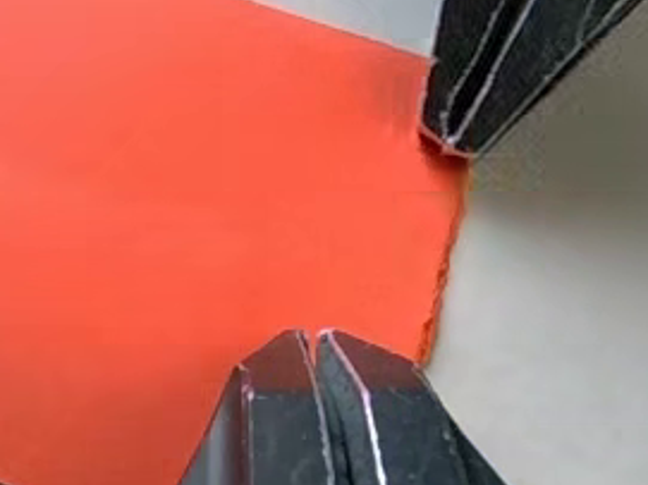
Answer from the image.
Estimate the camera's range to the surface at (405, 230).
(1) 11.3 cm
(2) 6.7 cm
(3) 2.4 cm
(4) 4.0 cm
1

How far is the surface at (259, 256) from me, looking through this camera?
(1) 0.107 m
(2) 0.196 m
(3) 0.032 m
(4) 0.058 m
1

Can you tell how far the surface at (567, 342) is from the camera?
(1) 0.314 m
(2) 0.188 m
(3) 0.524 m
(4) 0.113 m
4

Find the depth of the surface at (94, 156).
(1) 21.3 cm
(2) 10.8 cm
2

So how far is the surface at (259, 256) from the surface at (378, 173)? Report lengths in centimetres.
1.9 cm

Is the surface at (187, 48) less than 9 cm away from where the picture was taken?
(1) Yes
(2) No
2

